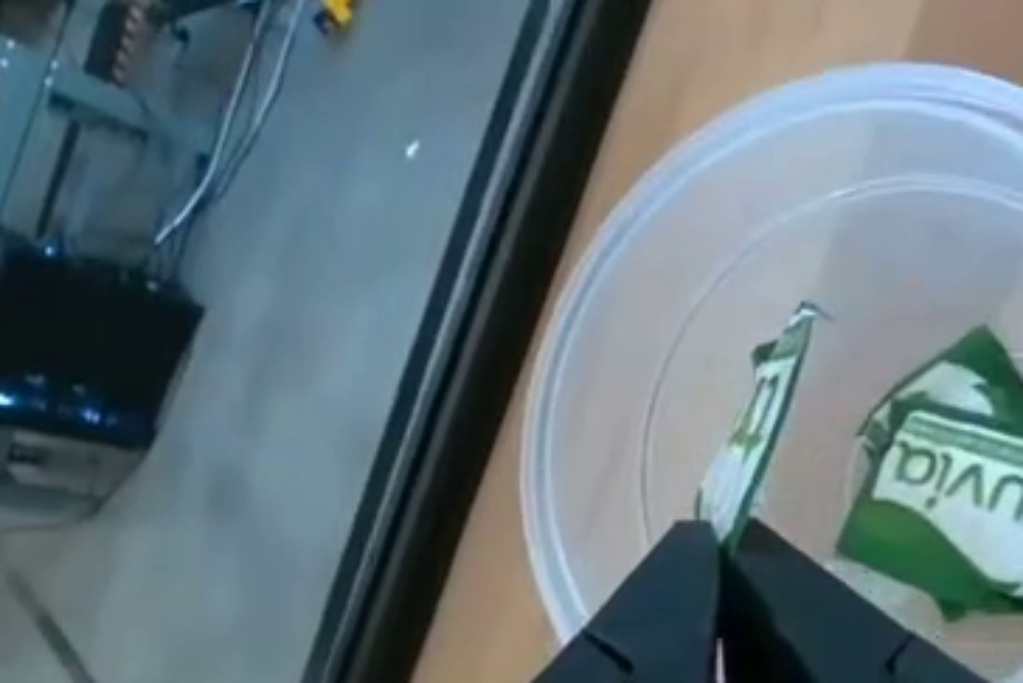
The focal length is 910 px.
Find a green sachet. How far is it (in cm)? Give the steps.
Location: (987, 501)
Endpoints: (945, 617), (1014, 427)
Apparent size = √((1014 - 945)² + (617 - 427)²) = 202 px
Real size ≈ 4.2 cm
Distance = focal length × real size / apparent size = 910 × 4.2 / 202 = 18.9 cm
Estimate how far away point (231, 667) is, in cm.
196.4
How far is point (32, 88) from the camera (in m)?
2.454
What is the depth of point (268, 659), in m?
1.870
